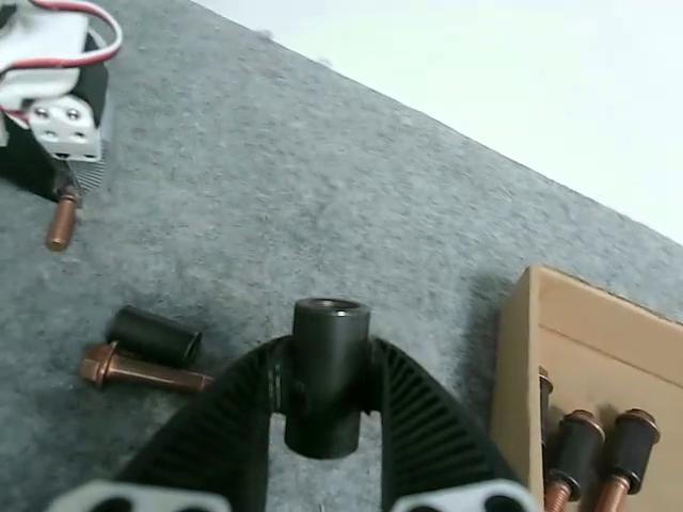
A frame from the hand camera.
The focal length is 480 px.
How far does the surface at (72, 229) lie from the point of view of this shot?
Approx. 0.229 meters.
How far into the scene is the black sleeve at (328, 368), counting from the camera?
Approx. 0.119 meters.
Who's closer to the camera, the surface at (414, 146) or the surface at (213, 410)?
The surface at (213, 410).
